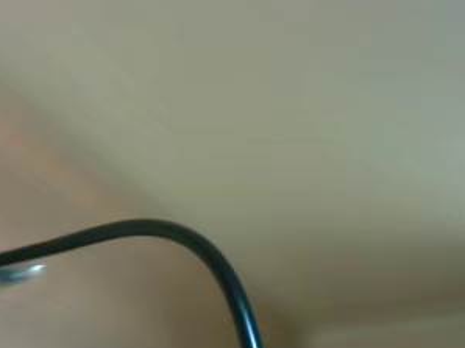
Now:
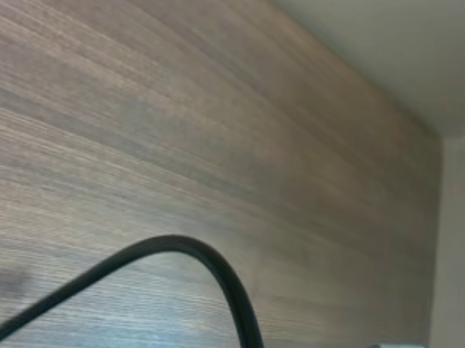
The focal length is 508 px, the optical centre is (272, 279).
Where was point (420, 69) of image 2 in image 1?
[286, 279]
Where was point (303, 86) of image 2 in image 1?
[189, 288]
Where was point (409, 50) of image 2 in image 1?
[277, 265]
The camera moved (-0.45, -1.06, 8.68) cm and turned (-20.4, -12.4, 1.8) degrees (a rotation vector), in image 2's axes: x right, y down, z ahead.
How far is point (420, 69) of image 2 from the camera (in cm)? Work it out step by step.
In image 1: (286, 279)
Lens distortion: small
With the camera's turn undone = (286, 279) rotated by (20.4, 12.4, -1.8) degrees = (401, 84)
Parallax in x = 401 - 420 = -19 px
Pixels from centre = 401 - 272 = 129 px
Depth = (focal length · move right - pixels from centre · move ahead) / parallax = (508 · (-0.45) - 129 · 8.68) / (-19) = (-228.6 - 1119.72) / (-19) = -1348.32 / (-19) = 71.0 cm
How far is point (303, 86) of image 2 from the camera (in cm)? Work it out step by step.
In image 1: (189, 288)
Lens distortion: small
With the camera's turn undone = (189, 288) rotated by (20.4, 12.4, -1.8) degrees = (297, 102)
Parallax in y = 102 - 86 = 16 px
Pixels from centre = 102 - 279 = -177 px
Depth = (focal length · move down - pixels from centre · move ahead) / parallax = (508 · (-1.06) - (-177) · 8.68) / 16 = (-538.48 - (-1536.36)) / 16 = 997.88 / 16 = 62.4 cm
